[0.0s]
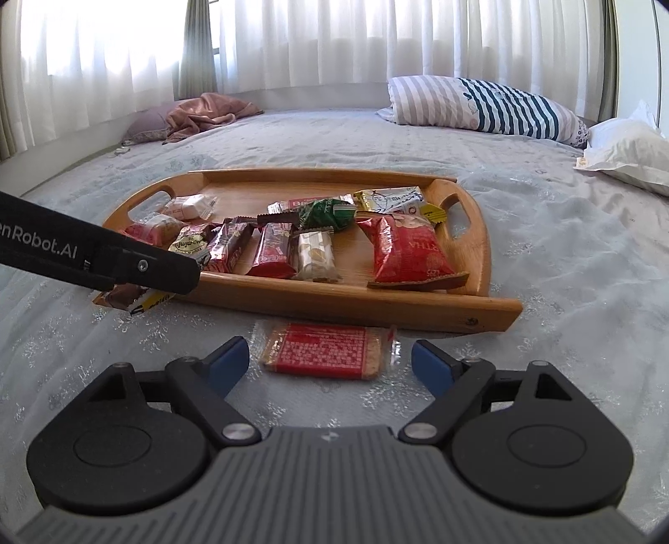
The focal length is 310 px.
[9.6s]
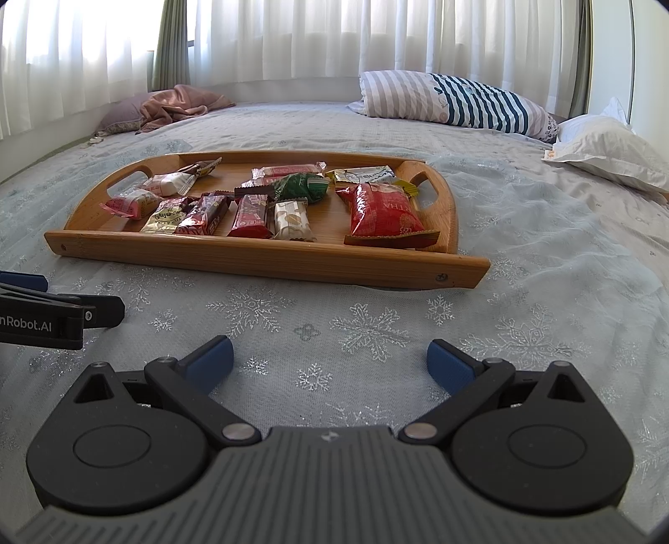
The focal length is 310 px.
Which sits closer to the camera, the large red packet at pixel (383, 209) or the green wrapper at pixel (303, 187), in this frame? From the camera's viewpoint, the closer of the large red packet at pixel (383, 209) and the green wrapper at pixel (303, 187) is the large red packet.
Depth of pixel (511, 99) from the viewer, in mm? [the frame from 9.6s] Looking through the camera, pixel (511, 99) is about 1057 millimetres away.
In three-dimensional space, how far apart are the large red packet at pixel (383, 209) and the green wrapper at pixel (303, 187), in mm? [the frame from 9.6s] The direct distance between the large red packet at pixel (383, 209) and the green wrapper at pixel (303, 187) works out to 95 millimetres.
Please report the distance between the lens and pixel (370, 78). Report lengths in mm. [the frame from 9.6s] The estimated depth of pixel (370, 78) from the camera is 1092 millimetres.
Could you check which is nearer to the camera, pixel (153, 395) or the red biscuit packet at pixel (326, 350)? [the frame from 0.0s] Of pixel (153, 395) and the red biscuit packet at pixel (326, 350), the camera is closer to pixel (153, 395).
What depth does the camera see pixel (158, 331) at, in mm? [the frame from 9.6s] Looking through the camera, pixel (158, 331) is about 153 millimetres away.
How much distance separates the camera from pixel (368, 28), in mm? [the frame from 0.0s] The camera is separated from pixel (368, 28) by 1232 millimetres.
